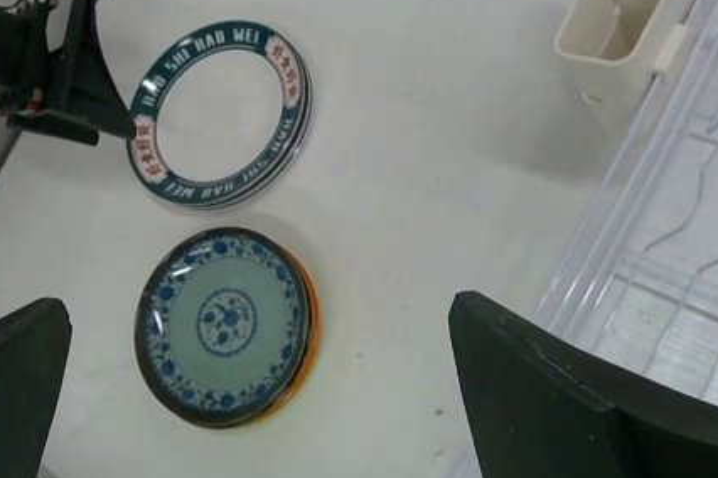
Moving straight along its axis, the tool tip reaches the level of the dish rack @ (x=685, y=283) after 155 millimetres.
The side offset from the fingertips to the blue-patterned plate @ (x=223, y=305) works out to 39 millimetres to the left.
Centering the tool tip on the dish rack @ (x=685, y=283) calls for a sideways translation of 260 millimetres to the right.
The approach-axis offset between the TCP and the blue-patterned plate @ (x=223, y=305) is 202 millimetres.
